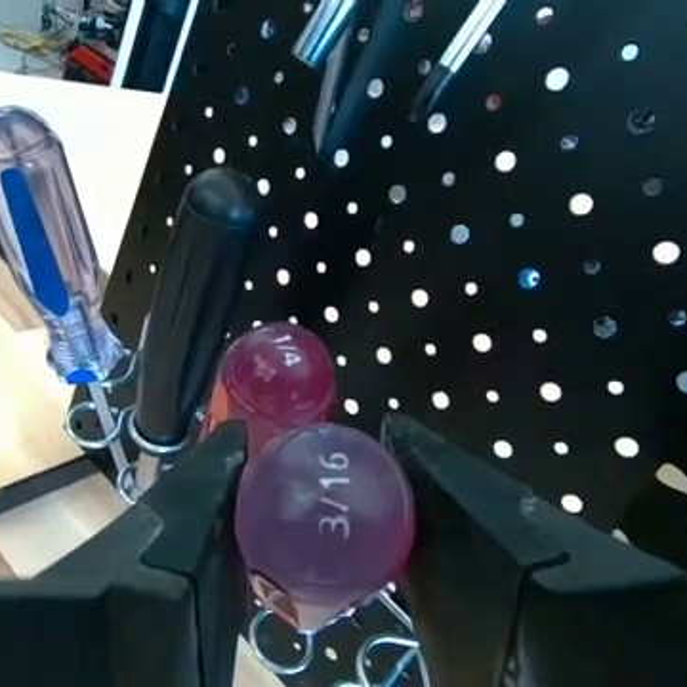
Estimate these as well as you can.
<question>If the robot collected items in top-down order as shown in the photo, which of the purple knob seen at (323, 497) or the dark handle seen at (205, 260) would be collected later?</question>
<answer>the purple knob</answer>
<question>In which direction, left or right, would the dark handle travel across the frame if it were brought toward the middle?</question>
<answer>right</answer>
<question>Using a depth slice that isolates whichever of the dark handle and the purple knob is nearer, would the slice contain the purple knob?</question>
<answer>yes</answer>
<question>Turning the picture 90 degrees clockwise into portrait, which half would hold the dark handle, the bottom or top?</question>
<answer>top</answer>
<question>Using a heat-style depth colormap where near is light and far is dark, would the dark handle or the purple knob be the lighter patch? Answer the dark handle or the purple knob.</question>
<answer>the purple knob</answer>
